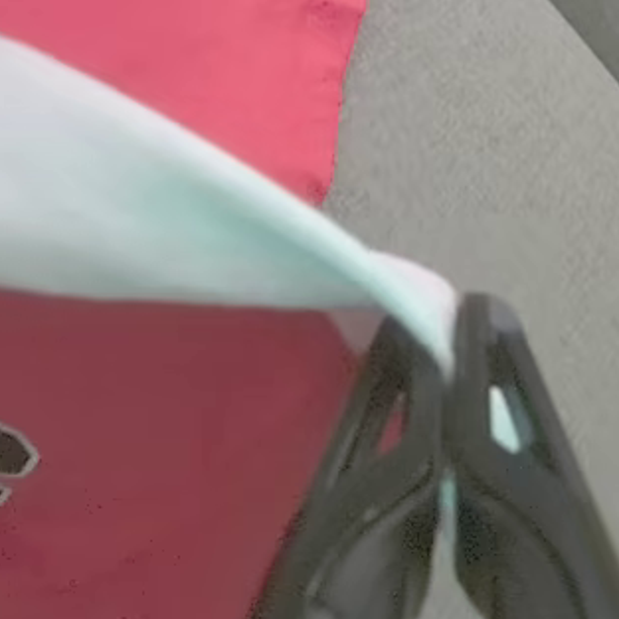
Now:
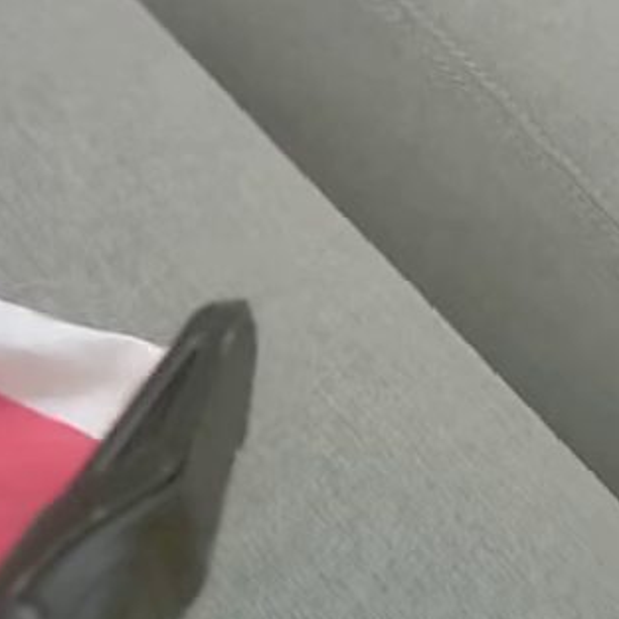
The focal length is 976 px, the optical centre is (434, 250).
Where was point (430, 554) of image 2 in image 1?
[501, 33]
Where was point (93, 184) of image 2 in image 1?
out of view
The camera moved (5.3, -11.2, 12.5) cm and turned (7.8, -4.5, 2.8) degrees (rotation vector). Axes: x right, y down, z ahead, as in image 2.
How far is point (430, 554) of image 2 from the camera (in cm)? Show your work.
Match in image 1: (501, 33)
Lens distortion: small
Corrected for the turn = (501, 33) rotated by (-7.8, 4.5, -2.8) degrees = (569, 163)
Shift in y = 163 - 554 = -391 px
Pixels from centre = 163 - 250 = -87 px
Depth = (focal length * move down - pixels from centre * move ahead) / shift = (976 * (-11.2) - (-87) * 12.5) / (-391) = (-10931.2 - (-1087.5)) / (-391) = -9843.7 / (-391) = 25.2 cm
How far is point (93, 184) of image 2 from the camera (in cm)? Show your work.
Match in image 1: out of view, so can't triangulate
Depth by eye ~ 26.3 cm
